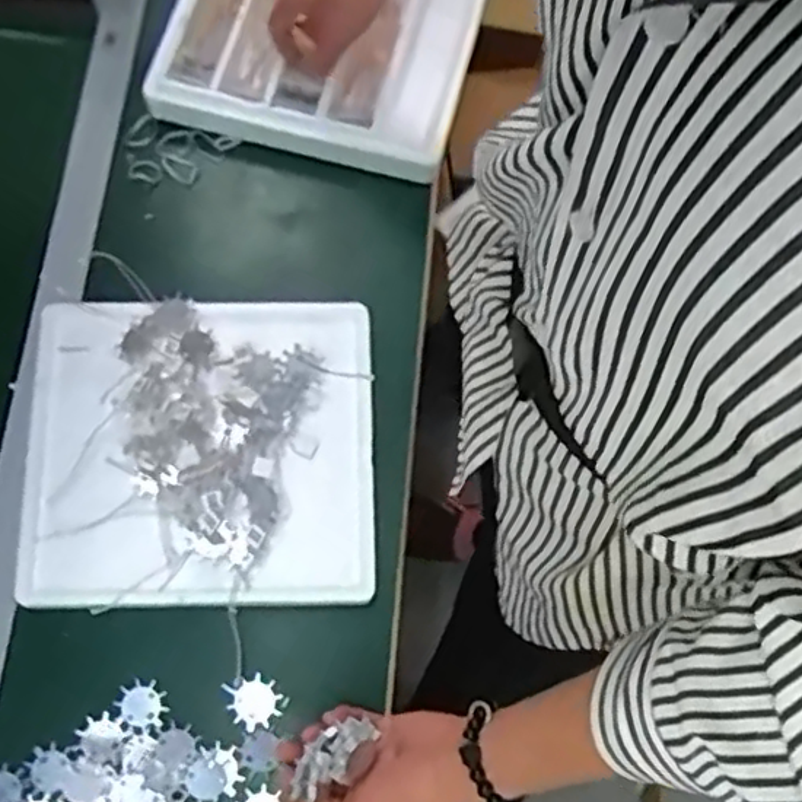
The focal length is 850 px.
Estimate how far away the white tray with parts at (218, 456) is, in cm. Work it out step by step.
Endpoints: (26, 456), (372, 453)
Real span ~ 27.4 cm
Span in pixels = sqrt((372 - 26)**2 + (456 - 453)**2) = 346 px
Distance from the camera = focal length * real span / span in pixels = 850 * 27.4 / 346 = 67.3 cm
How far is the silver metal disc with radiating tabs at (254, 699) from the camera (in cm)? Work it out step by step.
Endpoints: (228, 703), (285, 703)
Real span ~ 4.3 cm
Span in pixels = 285 - 228 = 57 px
Distance from the camera = focal length * real span / span in pixels = 850 * 4.3 / 57 = 64.1 cm
